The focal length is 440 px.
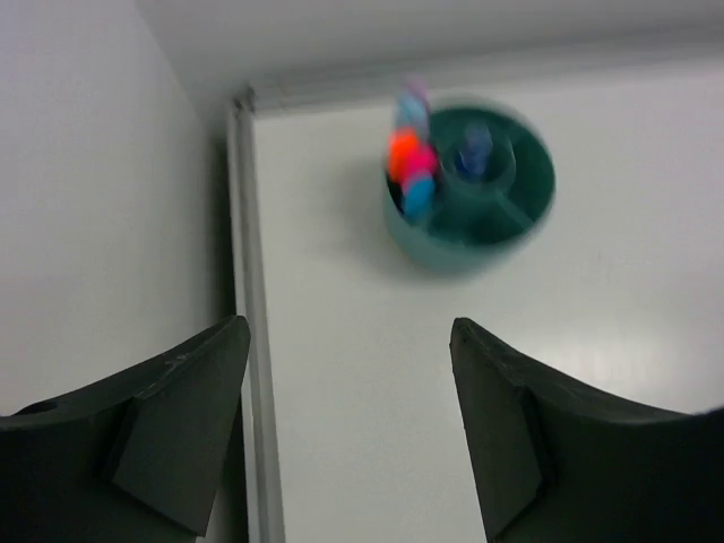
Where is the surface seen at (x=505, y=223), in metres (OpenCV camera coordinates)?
(0.128, -0.049, 0.402)

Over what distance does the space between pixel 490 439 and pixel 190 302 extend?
1.463 feet

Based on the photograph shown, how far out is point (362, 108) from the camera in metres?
0.497

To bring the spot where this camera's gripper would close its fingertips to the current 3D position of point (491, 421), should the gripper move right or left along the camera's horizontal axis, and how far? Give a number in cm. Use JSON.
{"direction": "right", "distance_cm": 3.6}

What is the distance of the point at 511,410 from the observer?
0.294ft

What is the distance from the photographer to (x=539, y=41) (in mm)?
535

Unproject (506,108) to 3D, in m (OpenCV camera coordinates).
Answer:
(0.159, -0.190, 0.494)

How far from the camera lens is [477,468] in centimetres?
11.7

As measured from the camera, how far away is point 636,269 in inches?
17.39

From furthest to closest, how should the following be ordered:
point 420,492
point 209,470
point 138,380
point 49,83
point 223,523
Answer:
point 223,523 > point 420,492 > point 49,83 > point 209,470 > point 138,380

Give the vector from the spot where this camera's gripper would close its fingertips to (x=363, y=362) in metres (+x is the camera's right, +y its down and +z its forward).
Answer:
(0.005, 0.065, 0.273)

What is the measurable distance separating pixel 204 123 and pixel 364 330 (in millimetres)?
405

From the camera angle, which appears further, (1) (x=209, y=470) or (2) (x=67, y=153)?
(2) (x=67, y=153)

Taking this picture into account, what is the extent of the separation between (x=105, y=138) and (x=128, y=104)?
0.067m

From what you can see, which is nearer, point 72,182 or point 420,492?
point 72,182

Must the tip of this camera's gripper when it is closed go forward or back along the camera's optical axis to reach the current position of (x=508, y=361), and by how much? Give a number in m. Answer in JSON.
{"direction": "back", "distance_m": 0.048}

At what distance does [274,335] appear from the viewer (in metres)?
0.431

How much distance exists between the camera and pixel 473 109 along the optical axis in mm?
397

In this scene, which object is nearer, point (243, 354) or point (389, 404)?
point (243, 354)

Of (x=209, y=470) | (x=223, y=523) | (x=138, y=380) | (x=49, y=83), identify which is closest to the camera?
(x=138, y=380)

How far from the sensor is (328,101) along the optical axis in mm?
502

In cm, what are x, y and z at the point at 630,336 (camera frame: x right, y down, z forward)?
(25.7, 5.7, 42.4)

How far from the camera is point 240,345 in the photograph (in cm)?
14.3

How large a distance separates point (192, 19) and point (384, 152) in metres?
0.253

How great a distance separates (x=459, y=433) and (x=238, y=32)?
1.611ft

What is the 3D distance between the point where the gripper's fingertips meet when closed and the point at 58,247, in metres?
0.248

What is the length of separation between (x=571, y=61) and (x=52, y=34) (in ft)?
1.684
